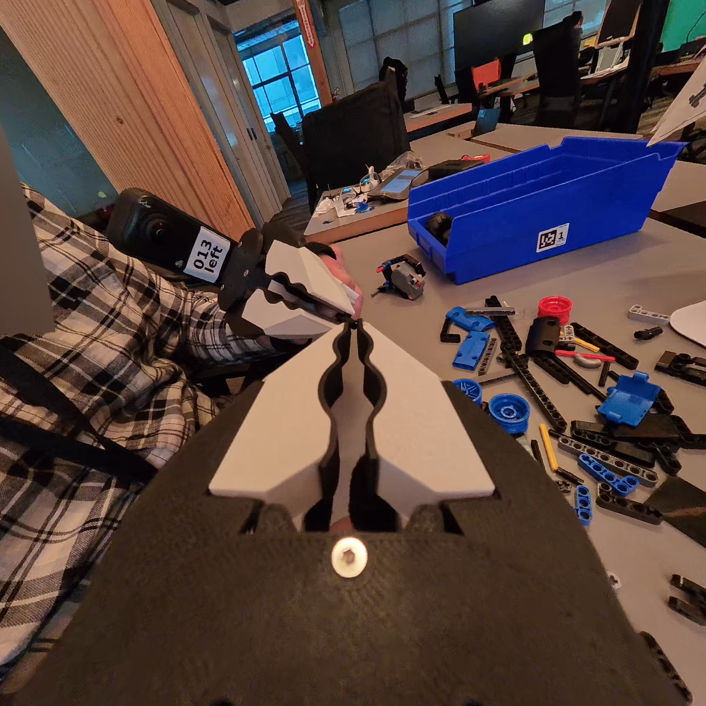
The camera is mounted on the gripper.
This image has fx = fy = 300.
> camera to point x=510, y=312 distance pls
34.6 cm
> Which of point x=297, y=418 and point x=625, y=229 is at the front, depth-wise?
Point x=297, y=418
> how far away is point x=412, y=332 from point x=510, y=312
11.6 cm
> Between point x=168, y=319 and point x=526, y=106, how far is it?
539.3 cm
